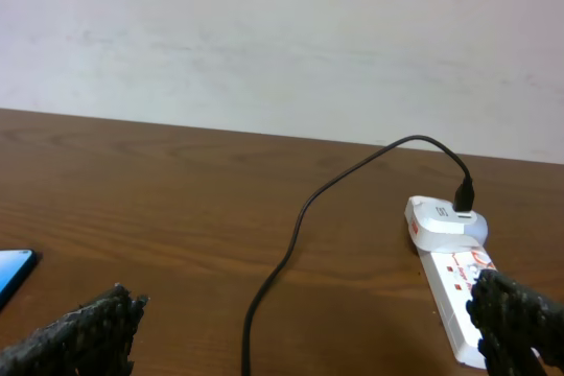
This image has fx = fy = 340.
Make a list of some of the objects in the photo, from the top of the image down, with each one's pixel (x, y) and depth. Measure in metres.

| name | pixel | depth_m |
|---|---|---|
| black cable | [464, 198] | 0.330 |
| white power strip | [449, 243] | 0.326 |

